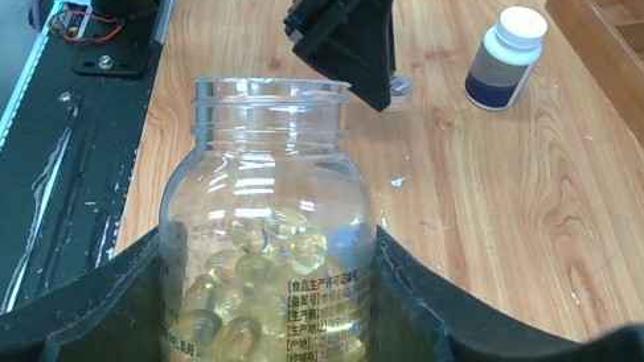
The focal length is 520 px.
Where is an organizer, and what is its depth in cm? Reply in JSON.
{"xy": [635, 40], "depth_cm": 51.5}
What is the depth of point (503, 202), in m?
0.429
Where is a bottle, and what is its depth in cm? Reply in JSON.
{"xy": [267, 221], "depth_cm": 10.0}
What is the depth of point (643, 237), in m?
0.414
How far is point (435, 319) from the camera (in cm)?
7.9
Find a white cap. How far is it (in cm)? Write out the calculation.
Location: (521, 27)
Edges: (499, 19), (542, 35)
Span in pixels = √((542 − 499)² + (35 − 19)²) = 46 px
Actual span ≈ 3.7 cm
Depth = focal length × actual span ÷ span in pixels = 520 × 3.7 ÷ 46 = 41.8 cm
